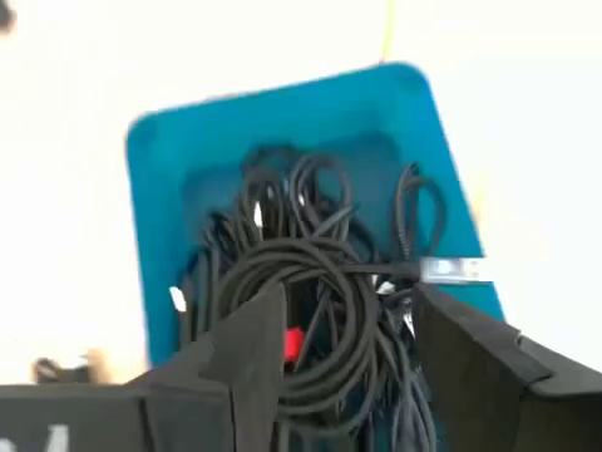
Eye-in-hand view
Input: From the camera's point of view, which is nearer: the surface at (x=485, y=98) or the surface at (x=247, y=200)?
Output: surface at (x=247, y=200)
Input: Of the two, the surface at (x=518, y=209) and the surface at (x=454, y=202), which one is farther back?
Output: surface at (x=518, y=209)
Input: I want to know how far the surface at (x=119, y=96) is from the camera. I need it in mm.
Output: 322
